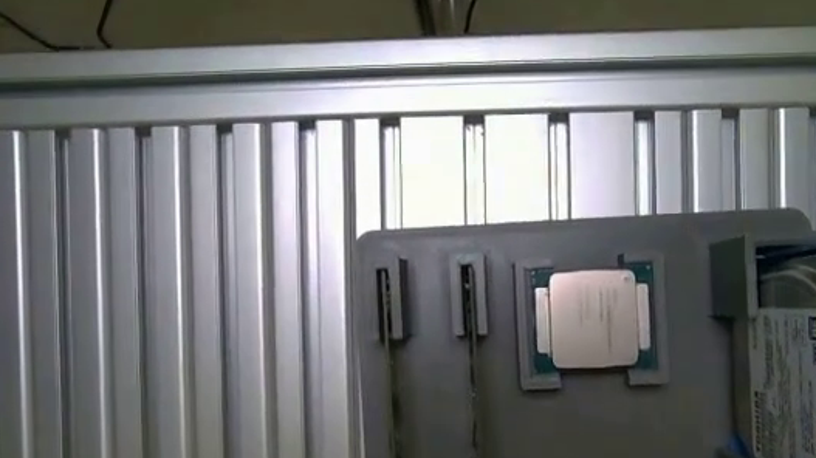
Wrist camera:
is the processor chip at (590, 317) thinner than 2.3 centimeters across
No

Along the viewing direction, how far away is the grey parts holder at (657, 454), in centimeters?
27.3

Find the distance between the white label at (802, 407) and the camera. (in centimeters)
20.6

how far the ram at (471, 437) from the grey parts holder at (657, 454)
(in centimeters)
8.4

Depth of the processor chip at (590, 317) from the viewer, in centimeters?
26.0

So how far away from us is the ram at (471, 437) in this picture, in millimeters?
276

